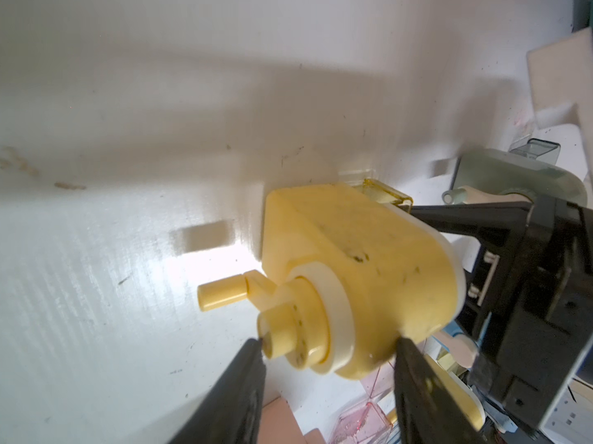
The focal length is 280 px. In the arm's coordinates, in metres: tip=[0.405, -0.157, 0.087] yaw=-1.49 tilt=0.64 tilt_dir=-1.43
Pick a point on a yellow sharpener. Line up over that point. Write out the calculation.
Yellow sharpener: at (362, 258)
Spot straight below the gripper: (329, 352)
Offset right in the picture ≈ 0.019 m
Offset up in the picture ≈ 0.026 m
Picture right, in the arm's axes = (cos(yaw), sin(yaw)) = (cos(-1.49), sin(-1.49)) = (0.081, -0.997)
Picture up, in the arm's axes = (-sin(yaw), cos(yaw)) = (0.997, 0.081)
Move = offset right · picture right + offset up · picture up = 0.019 · (0.081, -0.997) + 0.026 · (0.997, 0.081) = (0.027, -0.017) m
Goal = tip + move = (0.405, -0.157) + (0.027, -0.017) = (0.432, -0.174) m
Length of the move = √(0.027² + (-0.017)²) = 0.032 m
Already lined up (within 0.02 m)? 0.032 ≥ 0.02, so no
